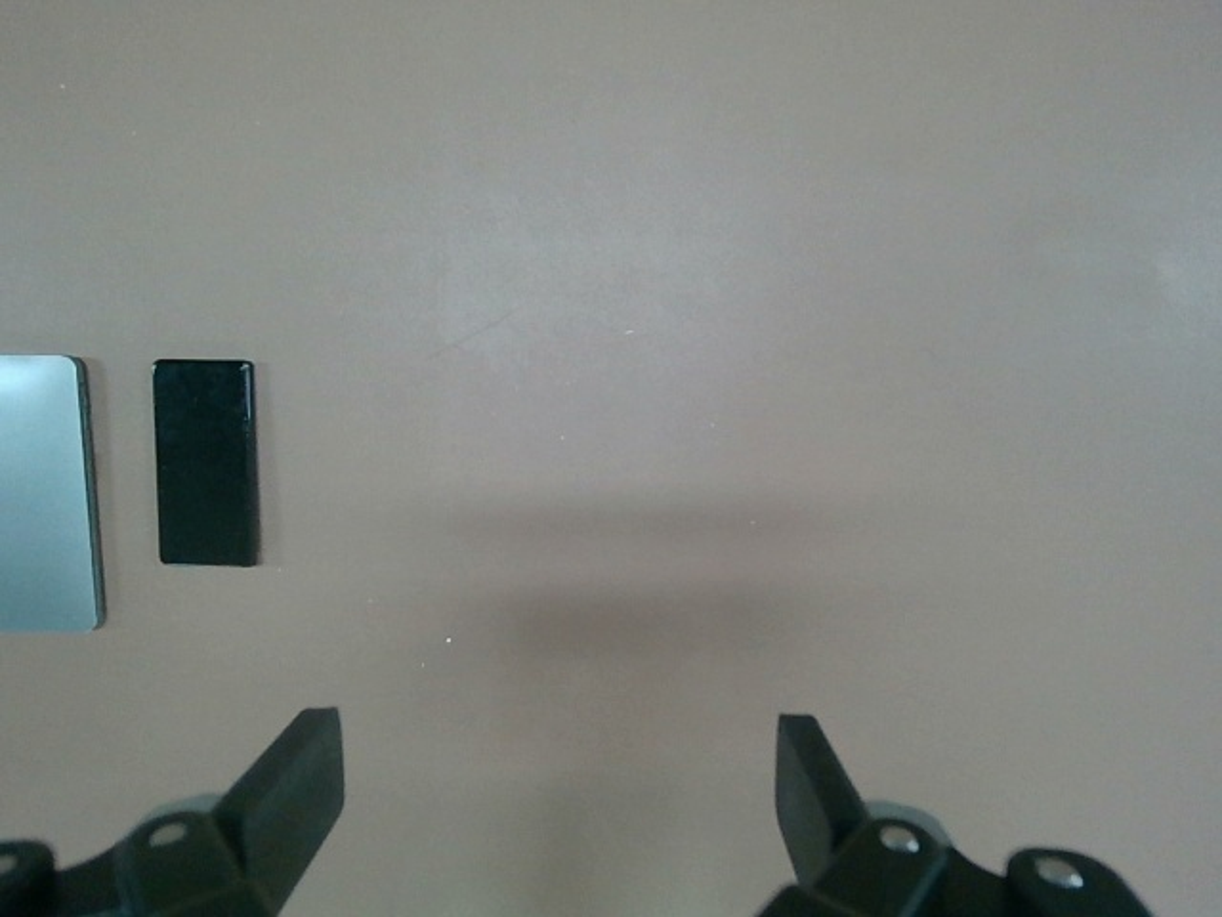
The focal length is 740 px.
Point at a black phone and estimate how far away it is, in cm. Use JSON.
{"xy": [201, 396], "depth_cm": 54.9}
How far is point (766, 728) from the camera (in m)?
0.597
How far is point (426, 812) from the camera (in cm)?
59.9
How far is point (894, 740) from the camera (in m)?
0.601
